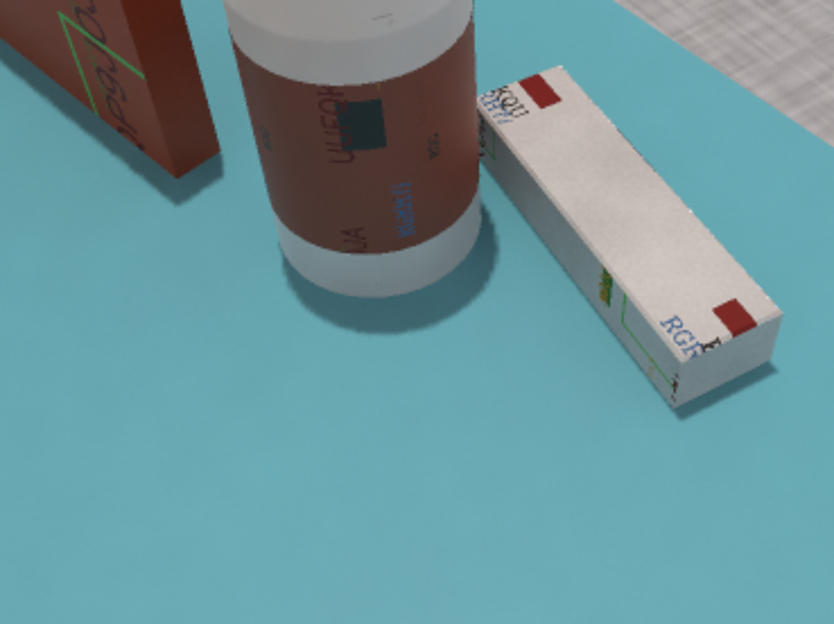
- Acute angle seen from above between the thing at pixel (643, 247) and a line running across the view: 64 deg
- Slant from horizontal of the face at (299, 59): 90 deg
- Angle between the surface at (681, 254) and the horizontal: 0 deg
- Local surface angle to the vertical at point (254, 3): 28 deg
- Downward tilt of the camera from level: 52 deg
